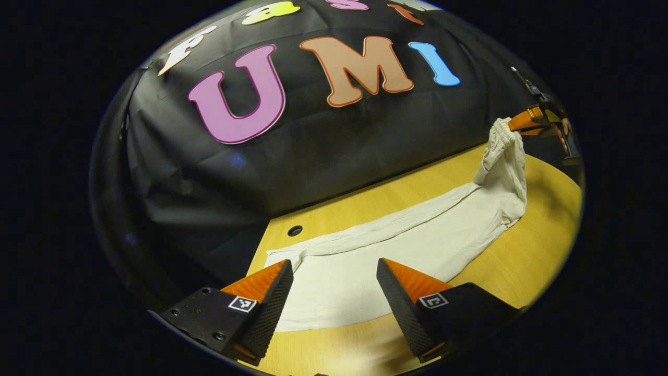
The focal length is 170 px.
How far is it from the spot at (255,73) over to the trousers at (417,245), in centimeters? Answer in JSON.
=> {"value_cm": 61.5}
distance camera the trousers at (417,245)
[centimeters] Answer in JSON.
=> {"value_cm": 28.0}
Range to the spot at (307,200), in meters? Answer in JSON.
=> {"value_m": 0.568}
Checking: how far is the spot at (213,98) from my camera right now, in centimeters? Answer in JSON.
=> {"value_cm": 31.4}
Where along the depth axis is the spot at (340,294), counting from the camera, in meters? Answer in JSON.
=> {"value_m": 0.244}
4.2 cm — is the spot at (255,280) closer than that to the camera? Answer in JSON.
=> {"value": false}
